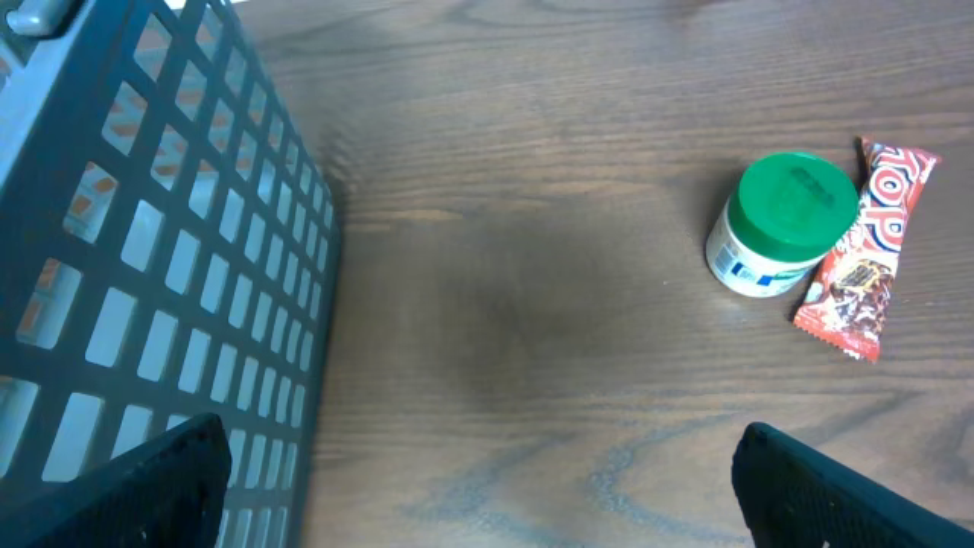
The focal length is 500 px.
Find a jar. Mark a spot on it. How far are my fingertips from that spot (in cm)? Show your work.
Where the fingertips would meet: at (486, 450), depth: about 9.5 cm
Jar: at (789, 212), depth: about 28.8 cm
Ahead = object depth - fingertip depth = 28.8 - 9.5 = 19.3 cm
Right of the fingertips: about 17.5 cm
Down from the fingertips: about -7.0 cm
Total distance = sqrt(ahead^2 + right^2 + down^2) = sqrt(19.3^2 + 17.5^2 + (-7.0)^2) = 27.0 cm
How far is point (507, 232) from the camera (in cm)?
40.4
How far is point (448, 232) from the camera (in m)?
0.411
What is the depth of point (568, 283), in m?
0.378
